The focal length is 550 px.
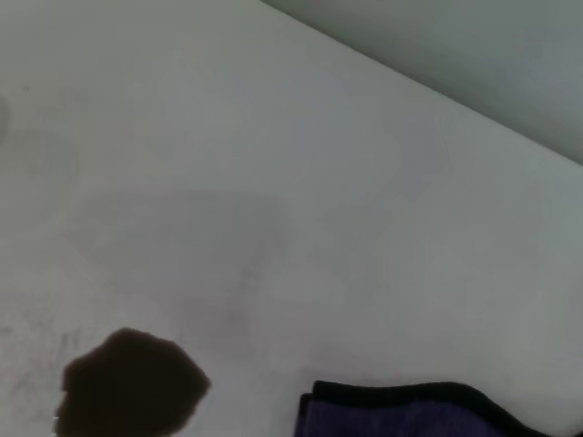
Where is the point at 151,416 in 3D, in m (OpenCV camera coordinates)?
(-0.079, 0.106, 0.301)

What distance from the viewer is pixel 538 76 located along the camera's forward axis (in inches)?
16.89

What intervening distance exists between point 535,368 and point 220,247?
0.21 meters

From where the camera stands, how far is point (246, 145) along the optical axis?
39.9 centimetres

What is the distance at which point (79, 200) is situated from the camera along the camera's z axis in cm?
35.3

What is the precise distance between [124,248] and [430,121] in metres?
0.26

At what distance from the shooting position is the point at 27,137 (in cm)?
37.3

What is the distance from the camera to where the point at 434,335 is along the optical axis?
1.146 feet

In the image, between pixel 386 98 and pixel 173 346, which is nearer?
pixel 173 346

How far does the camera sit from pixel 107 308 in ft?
1.06

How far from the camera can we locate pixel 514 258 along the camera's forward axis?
0.39 meters

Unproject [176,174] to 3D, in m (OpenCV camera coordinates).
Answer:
(-0.083, -0.031, 0.376)

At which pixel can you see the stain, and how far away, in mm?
(131,384), 306 mm

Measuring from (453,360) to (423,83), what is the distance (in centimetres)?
24.8

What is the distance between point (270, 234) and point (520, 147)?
0.22m

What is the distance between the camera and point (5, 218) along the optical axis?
0.34 metres
